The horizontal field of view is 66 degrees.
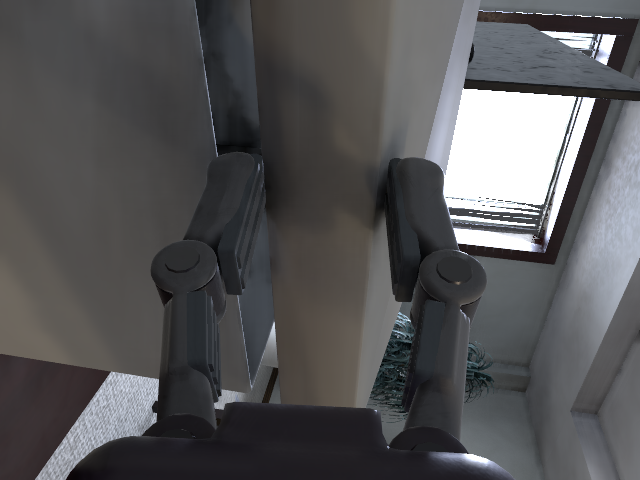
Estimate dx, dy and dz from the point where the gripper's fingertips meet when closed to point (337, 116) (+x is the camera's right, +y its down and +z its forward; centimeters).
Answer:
(0.3, -1.8, -1.4)

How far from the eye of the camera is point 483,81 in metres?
0.79

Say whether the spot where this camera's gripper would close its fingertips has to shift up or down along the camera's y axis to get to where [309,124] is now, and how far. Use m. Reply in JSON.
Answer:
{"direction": "up", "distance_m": 0.018}

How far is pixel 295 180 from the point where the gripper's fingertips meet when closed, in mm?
9

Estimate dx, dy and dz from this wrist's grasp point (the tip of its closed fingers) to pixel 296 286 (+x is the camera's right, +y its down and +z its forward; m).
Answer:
(-0.008, 0.022, 0.025)

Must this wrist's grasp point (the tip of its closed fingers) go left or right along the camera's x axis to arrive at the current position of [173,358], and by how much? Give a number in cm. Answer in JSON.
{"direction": "left", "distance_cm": 2.5}

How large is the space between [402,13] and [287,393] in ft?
0.45

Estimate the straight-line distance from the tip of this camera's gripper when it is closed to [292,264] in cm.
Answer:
2.6

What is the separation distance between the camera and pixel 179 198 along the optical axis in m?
0.14

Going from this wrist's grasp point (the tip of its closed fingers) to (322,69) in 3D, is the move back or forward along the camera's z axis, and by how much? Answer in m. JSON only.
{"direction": "back", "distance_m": 0.019}

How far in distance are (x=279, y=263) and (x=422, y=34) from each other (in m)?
0.07

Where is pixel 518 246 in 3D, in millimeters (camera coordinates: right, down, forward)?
(1770, 58, 4369)

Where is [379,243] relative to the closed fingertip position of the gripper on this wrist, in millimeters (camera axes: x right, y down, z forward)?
(16, 9, 16)

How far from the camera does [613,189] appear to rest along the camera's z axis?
357.7 cm

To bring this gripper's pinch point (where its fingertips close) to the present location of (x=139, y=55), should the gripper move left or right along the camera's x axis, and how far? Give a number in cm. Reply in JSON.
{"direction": "left", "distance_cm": 4.4}

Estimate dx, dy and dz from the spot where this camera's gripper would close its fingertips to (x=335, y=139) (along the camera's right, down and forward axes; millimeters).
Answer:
(3, -14, -10)

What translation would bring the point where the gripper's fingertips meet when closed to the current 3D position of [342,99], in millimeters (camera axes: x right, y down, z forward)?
(4, -21, -16)

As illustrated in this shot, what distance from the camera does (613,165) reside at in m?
3.62

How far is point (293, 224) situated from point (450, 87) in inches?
5.15

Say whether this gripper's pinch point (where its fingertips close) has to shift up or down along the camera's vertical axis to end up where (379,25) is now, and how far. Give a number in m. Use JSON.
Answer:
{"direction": "up", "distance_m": 0.032}
